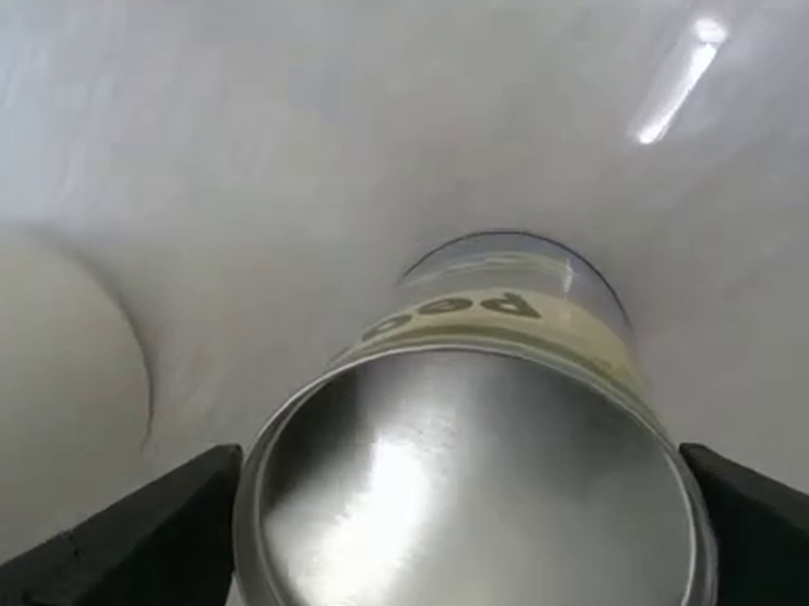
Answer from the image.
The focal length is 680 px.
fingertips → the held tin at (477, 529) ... 1.3 centimeters
